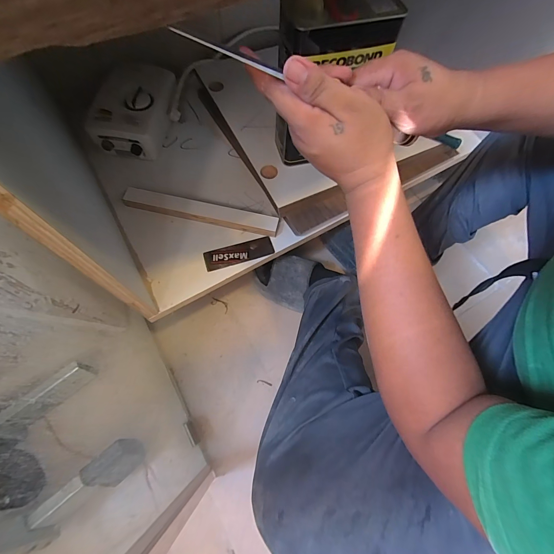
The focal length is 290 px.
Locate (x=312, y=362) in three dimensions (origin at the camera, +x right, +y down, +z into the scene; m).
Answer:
(0.050, 0.119, 0.405)

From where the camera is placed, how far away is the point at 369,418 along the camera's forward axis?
307mm

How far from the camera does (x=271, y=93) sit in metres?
0.24

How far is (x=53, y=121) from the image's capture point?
556mm

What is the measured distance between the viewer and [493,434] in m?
0.19

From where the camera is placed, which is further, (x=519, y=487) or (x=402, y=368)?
(x=402, y=368)

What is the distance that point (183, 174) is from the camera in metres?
0.64

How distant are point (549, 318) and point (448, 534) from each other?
0.678ft

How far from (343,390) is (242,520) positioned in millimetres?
378

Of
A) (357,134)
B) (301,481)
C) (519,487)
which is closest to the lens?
(519,487)

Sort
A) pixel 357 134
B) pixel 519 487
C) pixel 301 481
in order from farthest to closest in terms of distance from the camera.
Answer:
pixel 301 481
pixel 357 134
pixel 519 487

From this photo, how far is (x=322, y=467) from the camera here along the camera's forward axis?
0.889 ft

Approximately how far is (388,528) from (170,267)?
1.590 ft

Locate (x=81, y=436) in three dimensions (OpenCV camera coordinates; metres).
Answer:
(-0.386, 0.314, 0.575)

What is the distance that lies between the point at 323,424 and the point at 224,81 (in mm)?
754

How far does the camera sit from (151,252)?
56.8 centimetres

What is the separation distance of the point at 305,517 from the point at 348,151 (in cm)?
31.0

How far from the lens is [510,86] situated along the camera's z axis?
10.53 inches

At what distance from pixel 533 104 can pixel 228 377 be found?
609 mm

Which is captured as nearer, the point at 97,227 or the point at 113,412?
the point at 97,227

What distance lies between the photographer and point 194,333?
2.117 feet

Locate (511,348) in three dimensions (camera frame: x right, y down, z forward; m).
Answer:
(0.262, 0.080, 0.325)
